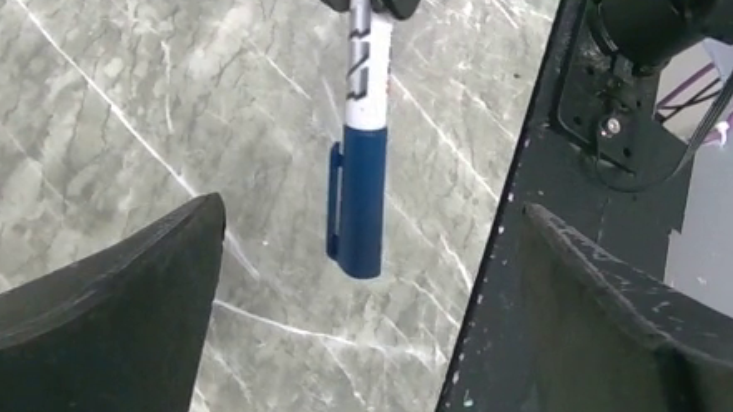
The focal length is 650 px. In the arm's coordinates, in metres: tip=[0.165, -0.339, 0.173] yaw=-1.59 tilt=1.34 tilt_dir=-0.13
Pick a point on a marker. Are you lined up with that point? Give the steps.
Marker: at (359, 160)
Going straight down, the gripper lands at: (350, 230)
Error right in the picture ≈ -0.002 m
Error up in the picture ≈ 0.014 m
Picture right, in the arm's axes = (cos(yaw), sin(yaw)) = (cos(-1.59), sin(-1.59)) = (-0.019, -1.000)
Picture up, in the arm's axes = (-sin(yaw), cos(yaw)) = (1.000, -0.019)
Move = error right × picture right + error up × picture up = -0.002 × (-0.019, -1.000) + 0.014 × (1.000, -0.019) = (0.014, 0.002) m
New position = tip + move = (0.165, -0.339) + (0.014, 0.002) = (0.179, -0.337) m
Distance to move = √(0.014² + 0.002²) = 0.014 m
Lined up (within 0.02 m)? 0.014 < 0.02, so yes
